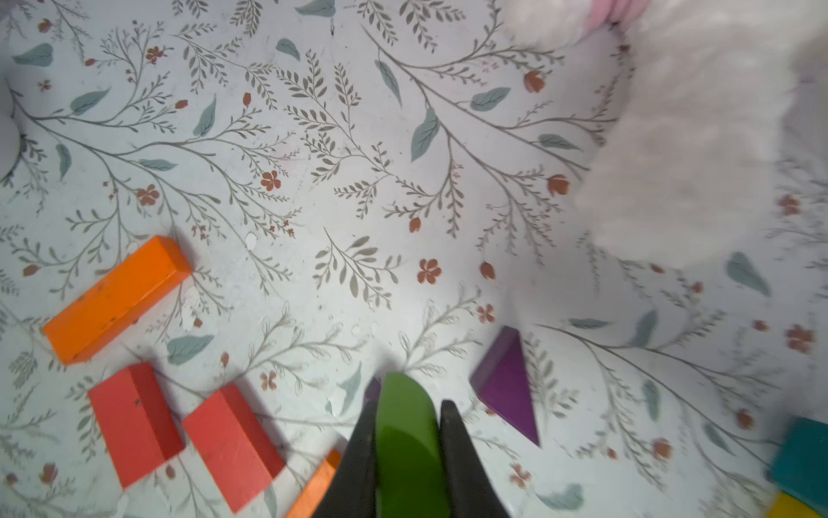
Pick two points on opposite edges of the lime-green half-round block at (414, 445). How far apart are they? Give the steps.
True size ≈ 1.6 cm
Opposite edges: (375, 446), (439, 445)
Size in the image = √((439 − 375)² + (446 − 445)²) = 64 px
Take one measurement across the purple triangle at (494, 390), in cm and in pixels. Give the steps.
True size ≈ 2.8 cm
Opposite edges: (476, 394), (528, 384)
Size in the image = √((528 − 476)² + (394 − 384)²) = 53 px
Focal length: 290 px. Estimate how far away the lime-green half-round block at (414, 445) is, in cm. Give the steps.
Depth = focal length × true size ÷ size in the image = 290 × 1.6 ÷ 64 = 7.2 cm
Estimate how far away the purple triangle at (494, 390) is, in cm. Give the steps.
Depth = focal length × true size ÷ size in the image = 290 × 2.8 ÷ 53 = 15.3 cm
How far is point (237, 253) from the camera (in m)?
0.203
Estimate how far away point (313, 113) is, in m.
0.216
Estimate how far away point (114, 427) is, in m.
0.175
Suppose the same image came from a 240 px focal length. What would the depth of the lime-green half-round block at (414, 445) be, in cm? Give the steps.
Depth = focal length × true size ÷ size in the image = 240 × 1.6 ÷ 64 = 6.0 cm
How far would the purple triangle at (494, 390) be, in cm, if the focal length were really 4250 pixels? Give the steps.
Depth = focal length × true size ÷ size in the image = 4250 × 2.8 ÷ 53 = 224.5 cm
